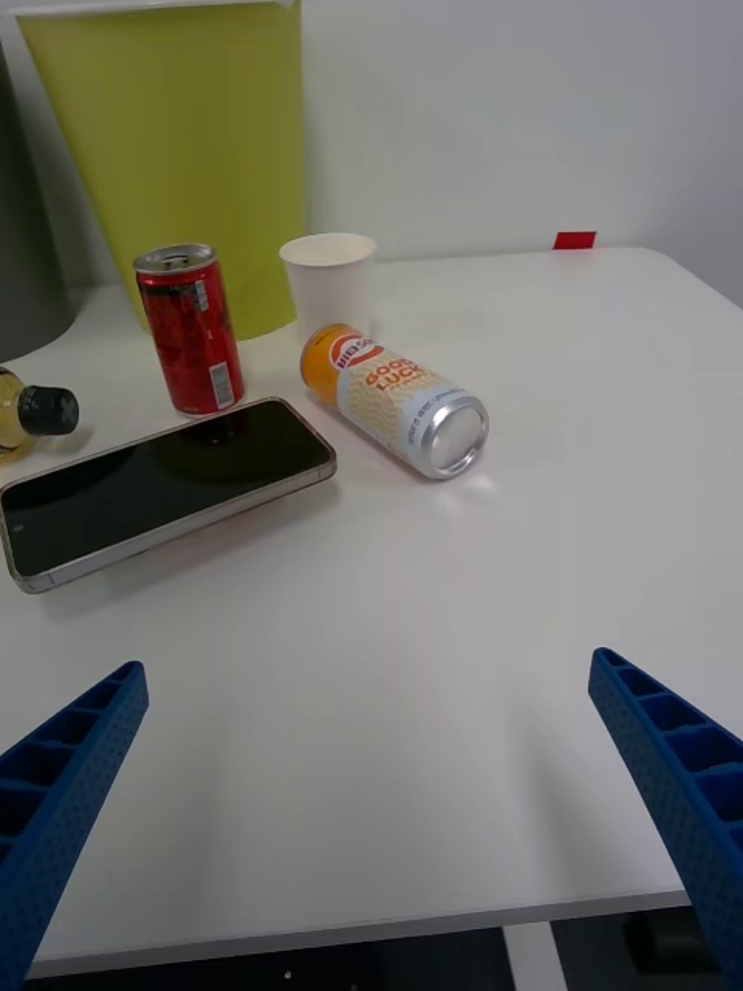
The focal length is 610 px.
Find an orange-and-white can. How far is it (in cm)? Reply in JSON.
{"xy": [426, 421], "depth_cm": 32.8}
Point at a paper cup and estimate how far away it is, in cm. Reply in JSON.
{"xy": [324, 281], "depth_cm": 42.8}
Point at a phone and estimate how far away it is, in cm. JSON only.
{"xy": [45, 531], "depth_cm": 29.3}
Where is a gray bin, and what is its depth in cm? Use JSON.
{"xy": [34, 301], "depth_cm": 51.3}
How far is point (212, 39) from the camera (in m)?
0.38
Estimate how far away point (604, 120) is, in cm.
58.5
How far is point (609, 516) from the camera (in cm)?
33.0
